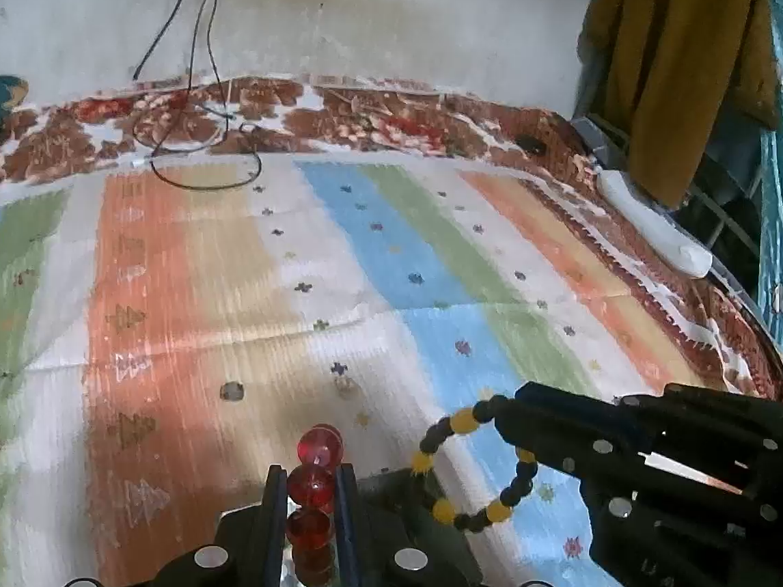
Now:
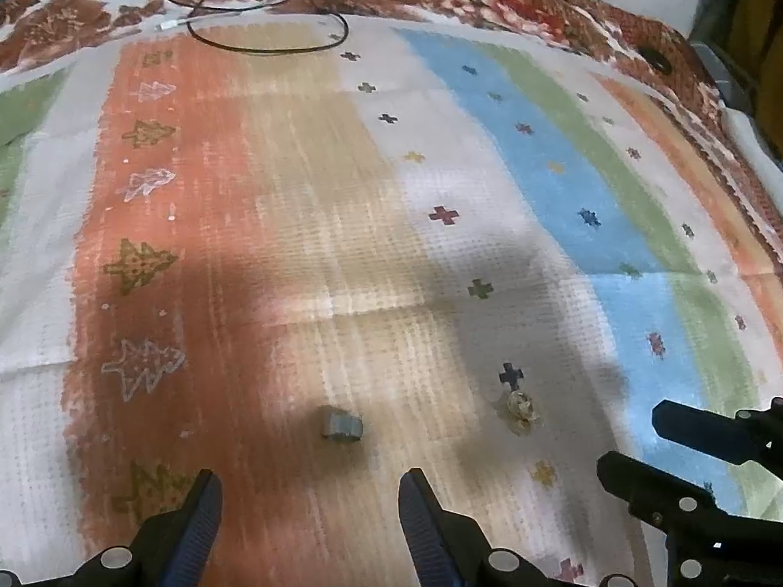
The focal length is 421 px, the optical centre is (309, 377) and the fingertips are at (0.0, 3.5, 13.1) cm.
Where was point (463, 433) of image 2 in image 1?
[306, 398]
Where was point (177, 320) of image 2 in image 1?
[147, 345]
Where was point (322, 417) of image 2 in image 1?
[224, 390]
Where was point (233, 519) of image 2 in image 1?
[173, 438]
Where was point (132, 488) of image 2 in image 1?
[119, 424]
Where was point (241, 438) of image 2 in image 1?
[179, 400]
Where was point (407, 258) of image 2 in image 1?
[277, 312]
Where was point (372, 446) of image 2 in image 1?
[251, 405]
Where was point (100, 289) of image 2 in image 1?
[103, 329]
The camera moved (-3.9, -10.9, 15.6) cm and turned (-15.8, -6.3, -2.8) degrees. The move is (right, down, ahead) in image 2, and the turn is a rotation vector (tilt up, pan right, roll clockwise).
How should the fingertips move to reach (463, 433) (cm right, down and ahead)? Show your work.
Match in image 1: (306, 398)
Lens distortion: small
Corrected for the turn = (306, 398) rotated by (15.8, 6.3, 2.8) degrees = (355, 281)
Parallax in y = 281 - 433 = -152 px
Pixels from centre = 281 - 377 = -96 px
Depth = (focal length * move down - pixels from centre * move ahead) / parallax = (421 * (-10.9) - (-96) * 15.6) / (-152) = (-4588.9 - (-1497.6)) / (-152) = -3091.3 / (-152) = 20.3 cm
Right of the camera ~ 7.8 cm
Down from the camera ~ 2.9 cm
Offset = (right, down, depth) - fingertips = (7.8, 2.9, 20.3) - (0.0, 3.5, 13.1) = (7.8, -0.6, 7.2) cm
Between the fingers? no
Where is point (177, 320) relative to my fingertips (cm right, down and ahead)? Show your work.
Match in image 1: (147, 345)
Lens distortion: small
Corrected for the turn = (147, 345) rotated by (15.8, 6.3, 2.8) degrees = (195, 219)
Parallax in y = 219 - 320 = -101 px
Pixels from centre = 219 - 377 = -158 px
Depth = (focal length * move down - pixels from centre * move ahead) / parallax = (421 * (-10.9) - (-158) * 15.6) / (-101) = (-4588.9 - (-2464.8)) / (-101) = -2124.1 / (-101) = 21.0 cm
Right of the camera ~ -6.9 cm
Down from the camera ~ -2.9 cm
Offset = (right, down, depth) - fingertips = (-6.9, -2.9, 21.0) - (0.0, 3.5, 13.1) = (-6.9, -6.4, 7.9) cm
Between the fingers? no
